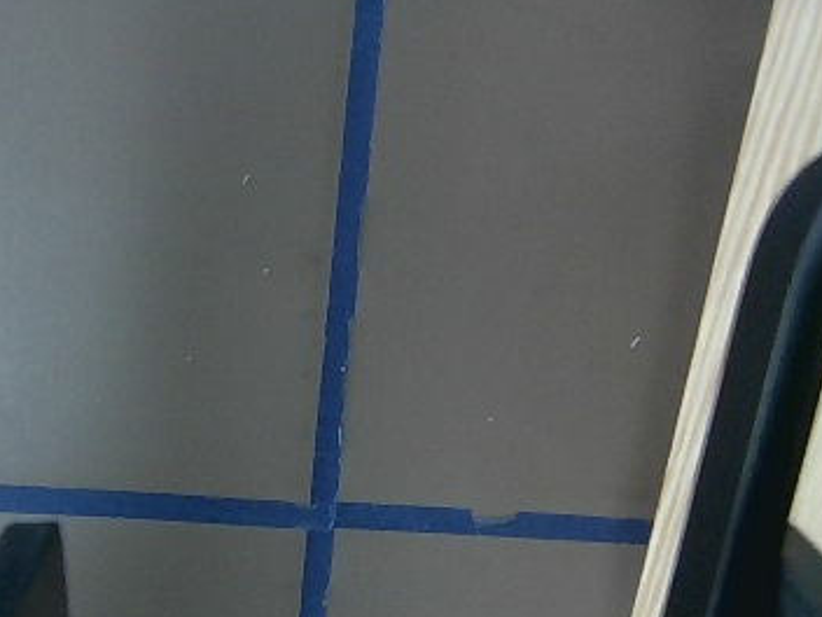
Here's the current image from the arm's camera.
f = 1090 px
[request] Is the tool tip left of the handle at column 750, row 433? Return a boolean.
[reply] true
